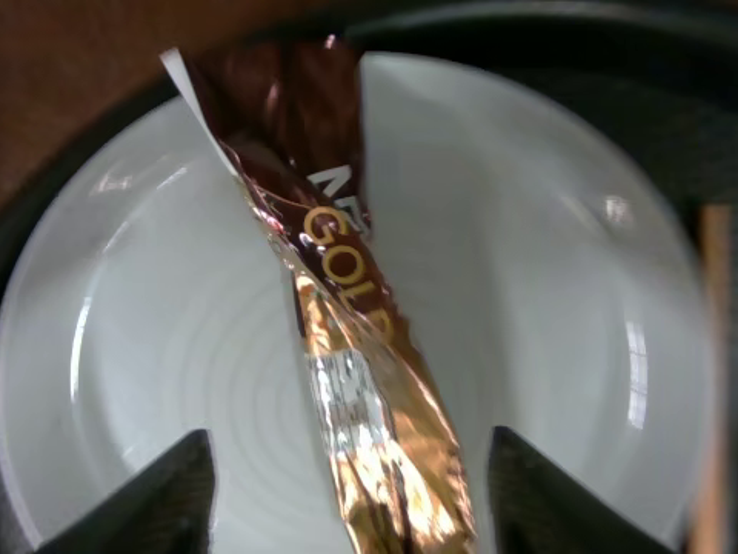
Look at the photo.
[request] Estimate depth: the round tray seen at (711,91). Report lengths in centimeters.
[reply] 12.8 cm.
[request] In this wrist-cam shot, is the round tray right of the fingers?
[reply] Yes.
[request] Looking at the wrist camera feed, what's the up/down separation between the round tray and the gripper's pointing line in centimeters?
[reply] 5.9 cm up.
